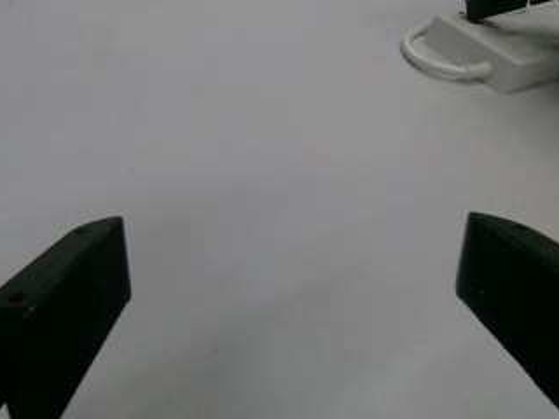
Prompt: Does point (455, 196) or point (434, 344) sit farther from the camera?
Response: point (455, 196)

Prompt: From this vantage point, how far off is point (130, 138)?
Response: 21 centimetres

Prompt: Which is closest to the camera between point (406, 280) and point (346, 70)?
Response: point (406, 280)

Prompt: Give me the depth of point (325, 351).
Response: 15 centimetres

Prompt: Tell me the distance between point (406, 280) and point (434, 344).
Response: 3 centimetres

